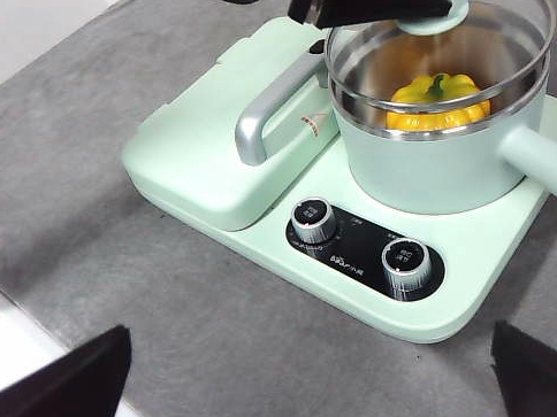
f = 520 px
Measured from the camera, the closer of the spot at pixel x=388, y=10 and the bench at x=220, y=345 is the spot at pixel x=388, y=10.
Between the spot at pixel x=235, y=394 and the spot at pixel x=399, y=148, the one that comes first in depth is the spot at pixel x=399, y=148.
Relative to the camera, the spot at pixel x=10, y=112 sits at a depth of 79.8 cm.
The camera is separated from the spot at pixel x=149, y=367 by 44.3 cm.
From the viewpoint of this photo, the spot at pixel x=318, y=101 is 46.6 cm away.
The camera sees the spot at pixel x=144, y=237 at a depth of 54.7 cm.
